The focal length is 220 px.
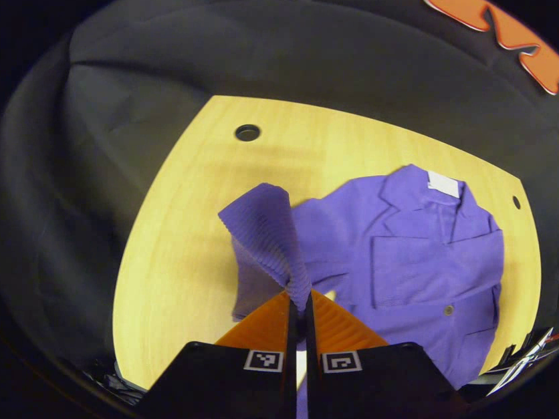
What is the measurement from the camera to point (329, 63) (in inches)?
12.92

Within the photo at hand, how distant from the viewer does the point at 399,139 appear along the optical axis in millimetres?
454

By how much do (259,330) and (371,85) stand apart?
500mm

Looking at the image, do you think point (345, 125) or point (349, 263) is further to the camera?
point (345, 125)

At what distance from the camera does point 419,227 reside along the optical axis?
0.32 m

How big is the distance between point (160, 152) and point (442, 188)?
2.694ft

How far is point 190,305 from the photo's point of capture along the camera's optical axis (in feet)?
0.85

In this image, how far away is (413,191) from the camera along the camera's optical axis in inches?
14.57

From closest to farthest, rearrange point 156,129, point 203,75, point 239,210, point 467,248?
point 239,210 → point 467,248 → point 203,75 → point 156,129

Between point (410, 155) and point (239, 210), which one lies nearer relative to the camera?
point (239, 210)

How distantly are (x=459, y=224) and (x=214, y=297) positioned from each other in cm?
48.7

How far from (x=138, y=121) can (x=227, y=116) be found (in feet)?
1.08

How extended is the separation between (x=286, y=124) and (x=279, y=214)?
0.38m

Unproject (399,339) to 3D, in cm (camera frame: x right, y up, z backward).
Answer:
(17.0, -22.0, -22.4)

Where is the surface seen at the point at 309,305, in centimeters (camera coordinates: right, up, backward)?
(1.7, -6.6, -11.6)

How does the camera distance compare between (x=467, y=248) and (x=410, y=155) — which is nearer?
(x=467, y=248)

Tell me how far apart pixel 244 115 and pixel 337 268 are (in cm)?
42.7

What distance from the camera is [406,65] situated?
0.27 meters

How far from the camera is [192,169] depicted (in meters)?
0.38

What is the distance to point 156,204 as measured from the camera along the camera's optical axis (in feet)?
1.10

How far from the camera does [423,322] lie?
0.769 ft

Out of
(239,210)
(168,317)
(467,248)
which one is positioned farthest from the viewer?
(467,248)

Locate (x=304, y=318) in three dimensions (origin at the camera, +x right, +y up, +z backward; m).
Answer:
(0.013, -0.071, -0.107)
